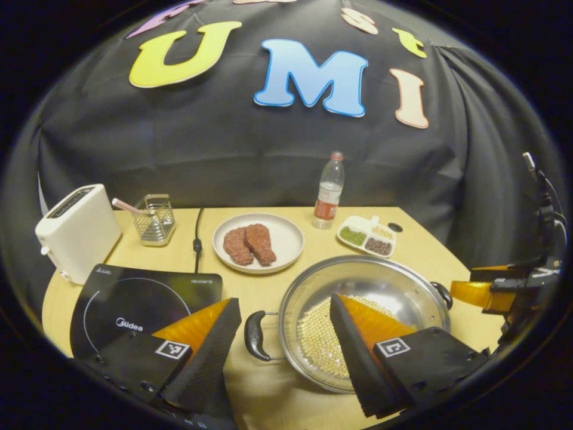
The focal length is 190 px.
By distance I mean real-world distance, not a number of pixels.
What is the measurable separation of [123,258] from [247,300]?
0.36 m

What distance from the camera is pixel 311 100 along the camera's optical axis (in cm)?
47.4

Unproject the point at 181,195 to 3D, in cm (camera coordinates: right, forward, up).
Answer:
(-34.8, 56.5, 7.5)

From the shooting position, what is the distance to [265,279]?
374 mm

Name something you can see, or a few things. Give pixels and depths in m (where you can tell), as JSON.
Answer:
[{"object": "wire basket", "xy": [154, 220]}, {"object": "steel pot", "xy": [376, 286], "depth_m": 0.310}, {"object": "white toaster", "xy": [79, 238]}, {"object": "black induction cooktop", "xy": [137, 305], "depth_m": 0.192}, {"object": "cable", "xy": [196, 241]}, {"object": "water bottle", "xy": [329, 192]}]

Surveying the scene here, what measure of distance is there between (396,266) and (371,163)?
1.481ft

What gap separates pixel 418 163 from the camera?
24.90 inches

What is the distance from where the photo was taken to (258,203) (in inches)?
25.28

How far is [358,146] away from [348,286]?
19.98 inches

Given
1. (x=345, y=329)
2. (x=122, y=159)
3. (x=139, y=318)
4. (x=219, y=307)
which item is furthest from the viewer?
(x=122, y=159)

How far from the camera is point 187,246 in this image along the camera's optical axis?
0.44 metres

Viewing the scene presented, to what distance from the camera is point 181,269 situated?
14.48 inches

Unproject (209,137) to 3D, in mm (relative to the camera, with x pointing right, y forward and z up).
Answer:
(-224, 483, 260)

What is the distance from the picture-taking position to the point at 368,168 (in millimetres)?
617

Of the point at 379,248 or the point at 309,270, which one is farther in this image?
the point at 379,248

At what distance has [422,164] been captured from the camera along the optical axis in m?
0.64

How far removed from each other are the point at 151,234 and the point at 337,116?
674mm

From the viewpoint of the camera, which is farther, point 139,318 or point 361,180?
point 361,180
